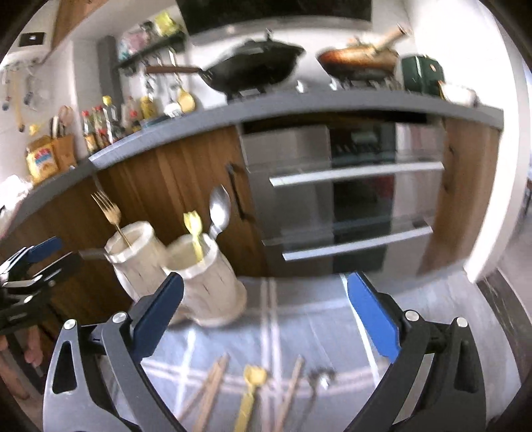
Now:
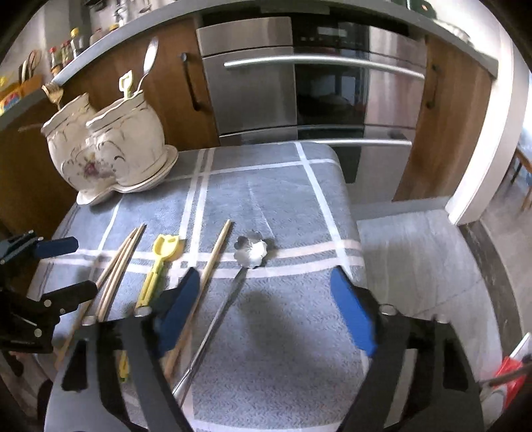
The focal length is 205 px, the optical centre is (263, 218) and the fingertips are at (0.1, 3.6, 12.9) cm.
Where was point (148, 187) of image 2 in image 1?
[226, 323]
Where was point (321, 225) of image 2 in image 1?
[363, 355]
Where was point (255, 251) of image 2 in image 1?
[323, 381]
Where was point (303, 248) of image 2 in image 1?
[351, 372]
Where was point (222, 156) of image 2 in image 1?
[284, 293]
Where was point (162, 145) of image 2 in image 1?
[235, 290]
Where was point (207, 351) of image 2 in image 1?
out of view
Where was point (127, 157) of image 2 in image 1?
[210, 307]
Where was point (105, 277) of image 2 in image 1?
[200, 393]
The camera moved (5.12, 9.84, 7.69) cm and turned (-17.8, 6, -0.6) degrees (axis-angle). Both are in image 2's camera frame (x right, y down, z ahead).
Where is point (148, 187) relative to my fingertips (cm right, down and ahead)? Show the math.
Match in image 1: (226, 323)
Lens distortion: too large to triangulate
Estimated depth: about 21.8 cm
Right of the camera: about -13.9 cm
Down from the camera: about -3.7 cm
From the fingertips = (right, down, depth) - fingertips = (-13.9, -3.7, 21.8) - (0.1, 3.6, 12.9) = (-14.0, -7.3, 8.9) cm
Between the fingers? no
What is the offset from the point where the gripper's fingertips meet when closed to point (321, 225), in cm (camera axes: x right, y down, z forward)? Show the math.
Match in image 1: (363, 355)
Lens distortion: too large to triangulate
Estimated depth: about 16.7 cm
Right of the camera: about 4.9 cm
Down from the camera: about 0.6 cm
From the fingertips = (right, down, depth) - fingertips = (4.9, 0.6, 16.7) - (0.1, 3.6, 12.9) = (4.8, -3.0, 3.8) cm
Between the fingers? no
